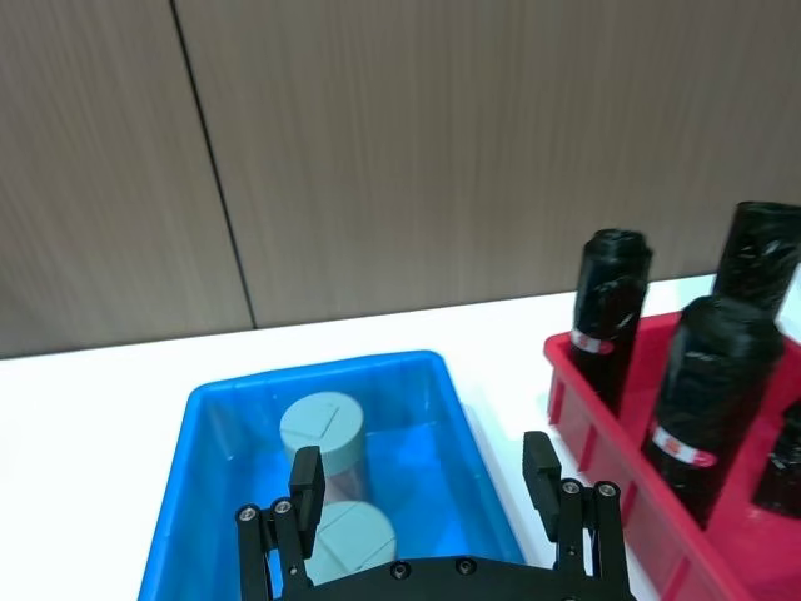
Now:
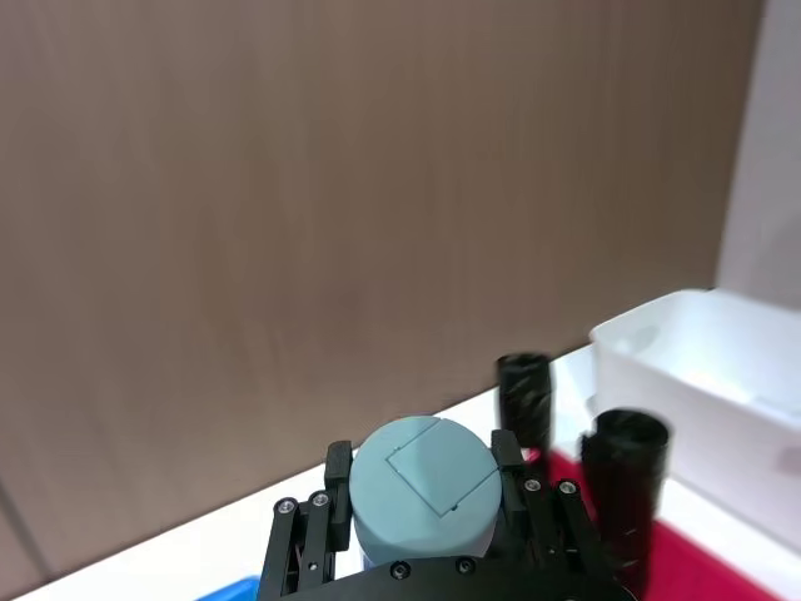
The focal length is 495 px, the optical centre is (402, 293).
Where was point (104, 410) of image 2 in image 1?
[320, 187]
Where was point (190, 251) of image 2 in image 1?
[423, 39]
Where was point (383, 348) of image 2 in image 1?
[586, 197]
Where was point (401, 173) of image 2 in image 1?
out of view
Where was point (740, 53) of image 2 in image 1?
out of view
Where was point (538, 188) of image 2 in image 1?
out of view
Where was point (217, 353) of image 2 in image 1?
[424, 157]
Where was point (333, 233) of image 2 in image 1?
[568, 48]
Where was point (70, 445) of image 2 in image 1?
[289, 213]
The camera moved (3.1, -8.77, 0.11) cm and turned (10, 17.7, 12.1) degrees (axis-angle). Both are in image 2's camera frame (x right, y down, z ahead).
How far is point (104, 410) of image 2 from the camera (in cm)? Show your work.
Same point in image 1: (320, 187)
Lens distortion: small
Corrected for the turn = (320, 187) rotated by (-10, -17.7, -12.1) degrees = (139, 307)
Parallax in y = 307 - 410 = -103 px
Pixels from centre = 307 - 293 = 14 px
Depth = (focal length × move down - pixels from centre × move ahead) / parallax = (495 × (-8.77) - 14 × 0.11) / (-103) = (-4341.15 - 1.54) / (-103) = -4342.69 / (-103) = 42.2 cm
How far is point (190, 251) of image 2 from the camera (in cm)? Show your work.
Same point in image 1: (423, 39)
Lens distortion: small
Corrected for the turn = (423, 39) rotated by (-10, -17.7, -12.1) degrees = (227, 148)
Parallax in y = 148 - 251 = -103 px
Pixels from centre = 148 - 293 = -145 px
Depth = (focal length × move down - pixels from centre × move ahead) / parallax = (495 × (-8.77) - (-145) × 0.11) / (-103) = (-4341.15 - (-15.95)) / (-103) = -4325.2 / (-103) = 42.0 cm
